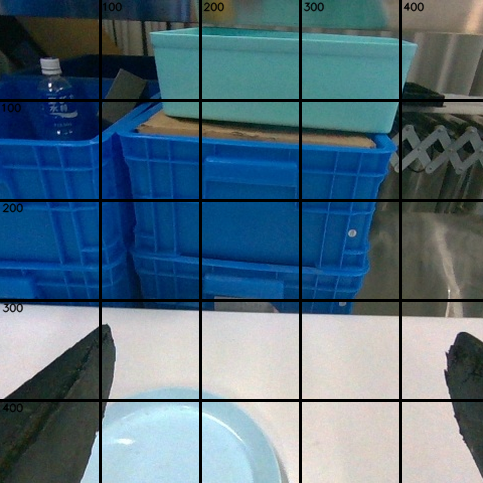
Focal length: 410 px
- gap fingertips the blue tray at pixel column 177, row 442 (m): 0.294
